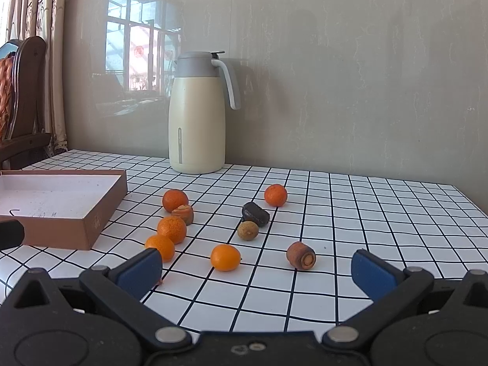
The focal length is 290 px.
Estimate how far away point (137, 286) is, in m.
0.102
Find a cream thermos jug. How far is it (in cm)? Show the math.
Position in the image: (196, 116)
Edge pixels: (204, 51), (204, 173)
Size in the image = 173 - 51 = 122 px
Physical size: about 26.9 cm
Distance = focal length * physical size / size in the image = 290 * 26.9 / 122 = 63.9 cm
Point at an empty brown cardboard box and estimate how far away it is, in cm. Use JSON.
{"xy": [49, 206], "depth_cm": 43.4}
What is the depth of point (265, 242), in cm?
39.3
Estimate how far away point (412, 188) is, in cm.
61.2
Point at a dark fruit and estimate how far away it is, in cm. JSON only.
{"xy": [255, 213], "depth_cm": 41.9}
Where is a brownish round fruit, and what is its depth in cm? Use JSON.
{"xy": [247, 231], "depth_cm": 38.4}
